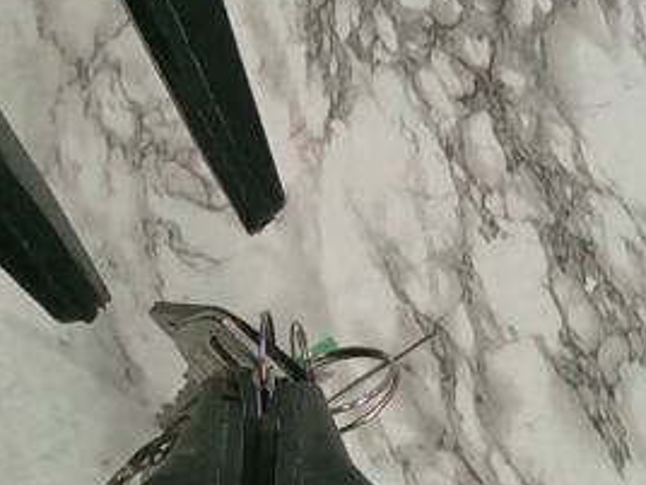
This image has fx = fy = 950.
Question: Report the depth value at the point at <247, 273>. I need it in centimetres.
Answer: Approx. 39.3 cm

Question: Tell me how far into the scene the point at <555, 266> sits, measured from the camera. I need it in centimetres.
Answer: Approx. 45.3 cm

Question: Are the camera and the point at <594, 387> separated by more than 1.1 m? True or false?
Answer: False

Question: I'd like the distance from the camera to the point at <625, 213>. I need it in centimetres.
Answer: Approx. 48.2 cm

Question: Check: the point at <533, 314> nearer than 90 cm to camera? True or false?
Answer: True

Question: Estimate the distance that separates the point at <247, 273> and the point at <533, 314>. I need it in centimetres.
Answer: Approx. 13.9 cm

